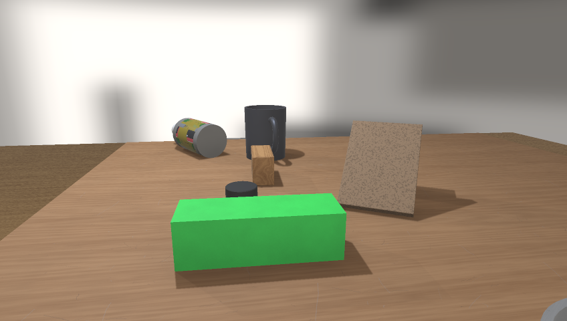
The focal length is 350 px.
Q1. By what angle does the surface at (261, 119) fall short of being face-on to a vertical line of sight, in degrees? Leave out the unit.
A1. 89

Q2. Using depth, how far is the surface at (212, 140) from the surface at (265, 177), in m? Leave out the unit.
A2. 0.196

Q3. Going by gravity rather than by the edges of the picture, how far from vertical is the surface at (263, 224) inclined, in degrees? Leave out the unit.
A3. 0

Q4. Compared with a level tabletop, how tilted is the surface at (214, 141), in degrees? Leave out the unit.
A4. 90

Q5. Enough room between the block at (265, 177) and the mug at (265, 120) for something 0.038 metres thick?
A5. No

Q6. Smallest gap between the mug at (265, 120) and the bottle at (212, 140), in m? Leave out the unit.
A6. 0.038

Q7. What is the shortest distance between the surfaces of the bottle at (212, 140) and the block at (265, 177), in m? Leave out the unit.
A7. 0.120

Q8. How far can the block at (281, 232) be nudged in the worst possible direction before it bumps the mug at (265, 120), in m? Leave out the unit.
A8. 0.261

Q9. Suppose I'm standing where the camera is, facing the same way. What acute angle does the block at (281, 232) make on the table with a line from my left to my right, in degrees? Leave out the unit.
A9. 8

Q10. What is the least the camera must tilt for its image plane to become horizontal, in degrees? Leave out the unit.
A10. 75

